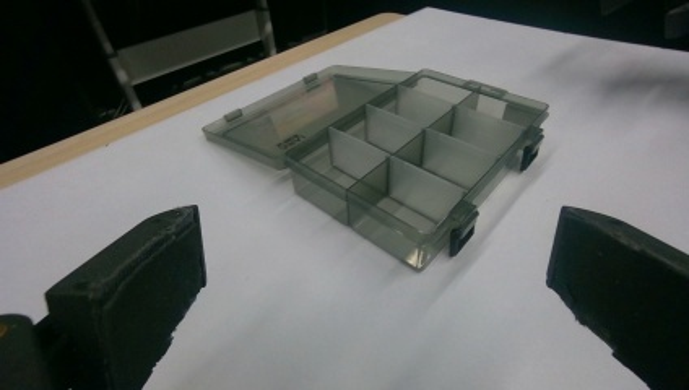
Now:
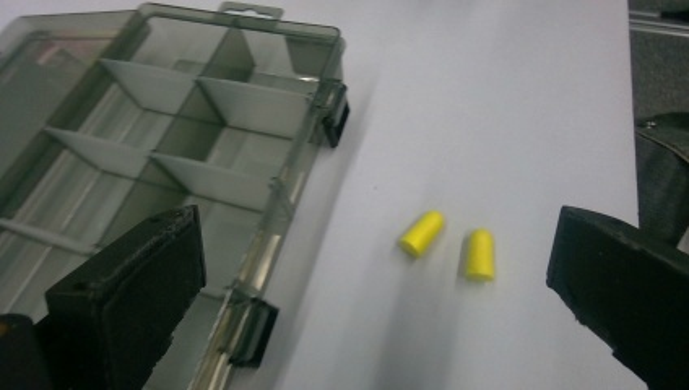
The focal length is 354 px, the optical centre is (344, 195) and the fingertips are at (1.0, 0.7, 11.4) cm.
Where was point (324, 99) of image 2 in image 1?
[530, 135]
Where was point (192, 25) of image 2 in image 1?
[449, 86]
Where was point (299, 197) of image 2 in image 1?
[485, 198]
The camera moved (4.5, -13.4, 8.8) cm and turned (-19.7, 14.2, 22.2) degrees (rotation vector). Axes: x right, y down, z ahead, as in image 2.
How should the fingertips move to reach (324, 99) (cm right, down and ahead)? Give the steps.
Match in image 1: (530, 135)
Lens distortion: small
Without the rotation = (530, 135) rotated by (19.7, -14.2, -22.2) degrees = (388, -46)
Shift in y = -46 - 99 = -145 px
Pixels from centre = -46 - 195 = -241 px
Depth = (focal length × move down - pixels from centre × move ahead) / shift = (354 × (-13.4) - (-241) × 8.8) / (-145) = (-4743.6 - (-2120.8)) / (-145) = -2622.8 / (-145) = 18.1 cm
Right of the camera = (x - centre x) × depth / focal length = (324 - 344) × 18.1 / 354 = -1.0 cm
Down from the camera = (y - centre y) × depth / focal length = (99 - 195) × 18.1 / 354 = -4.9 cm
Offset = (right, down, depth) - fingertips = (-1.0, -4.9, 18.1) - (1.0, 0.7, 11.4) = (-2.0, -5.6, 6.7) cm
Between the fingers? no
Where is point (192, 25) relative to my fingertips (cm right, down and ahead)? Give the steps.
Match in image 1: (449, 86)
Lens distortion: small
Without the rotation = (449, 86) rotated by (19.7, -14.2, -22.2) degrees = (288, -83)
Shift in y = -83 - 25 = -108 px
Pixels from centre = -83 - 195 = -278 px
Depth = (focal length × move down - pixels from centre × move ahead) / shift = (354 × (-13.4) - (-278) × 8.8) / (-108) = (-4743.6 - (-2446.4)) / (-108) = -2297.2 / (-108) = 21.3 cm
Right of the camera ≈ -9.2 cm
Down from the camera ≈ -10.3 cm
Offset = (right, down, depth) - fingertips = (-9.2, -10.3, 21.3) - (1.0, 0.7, 11.4) = (-10.2, -11.0, 9.9) cm
Between the fingers? no
